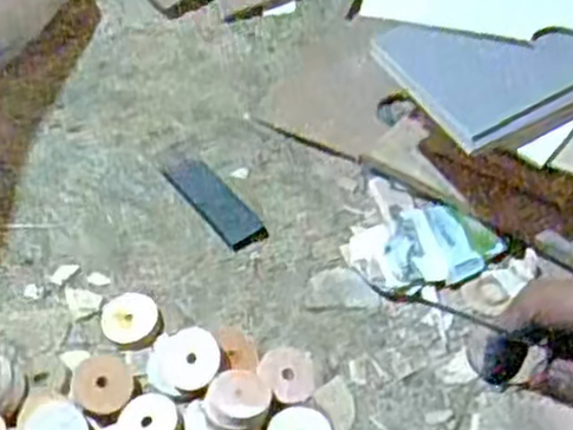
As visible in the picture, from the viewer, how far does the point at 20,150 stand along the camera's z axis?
89.5cm

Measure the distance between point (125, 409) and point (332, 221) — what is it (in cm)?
26.8

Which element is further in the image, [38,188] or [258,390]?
[38,188]

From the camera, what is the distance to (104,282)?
80.2 centimetres

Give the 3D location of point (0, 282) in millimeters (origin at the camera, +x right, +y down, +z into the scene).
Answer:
(-268, 64, 806)

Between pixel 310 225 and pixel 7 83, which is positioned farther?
pixel 7 83

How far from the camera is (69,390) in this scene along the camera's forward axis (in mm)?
708

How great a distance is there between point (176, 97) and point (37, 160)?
0.521 feet

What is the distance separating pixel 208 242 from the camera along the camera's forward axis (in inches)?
32.03

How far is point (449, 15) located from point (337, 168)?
0.177 meters

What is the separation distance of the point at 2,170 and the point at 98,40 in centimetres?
19.7

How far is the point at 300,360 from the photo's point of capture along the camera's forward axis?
73.5 centimetres

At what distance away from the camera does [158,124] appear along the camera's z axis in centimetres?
90.3

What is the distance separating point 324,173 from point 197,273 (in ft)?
0.557

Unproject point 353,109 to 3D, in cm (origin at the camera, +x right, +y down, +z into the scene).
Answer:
(6.9, -10.9, 91.4)

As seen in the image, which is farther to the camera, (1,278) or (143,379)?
(1,278)

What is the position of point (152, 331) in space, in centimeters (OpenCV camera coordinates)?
(-11.6, 10.1, 75.1)

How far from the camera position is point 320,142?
2.927 feet

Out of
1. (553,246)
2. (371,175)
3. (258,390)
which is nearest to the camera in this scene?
(258,390)

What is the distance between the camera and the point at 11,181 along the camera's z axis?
0.873 metres

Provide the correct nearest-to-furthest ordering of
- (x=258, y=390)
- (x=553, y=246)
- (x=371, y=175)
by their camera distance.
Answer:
(x=258, y=390), (x=553, y=246), (x=371, y=175)

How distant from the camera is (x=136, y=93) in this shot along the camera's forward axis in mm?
929

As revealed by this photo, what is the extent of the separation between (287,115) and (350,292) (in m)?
0.218
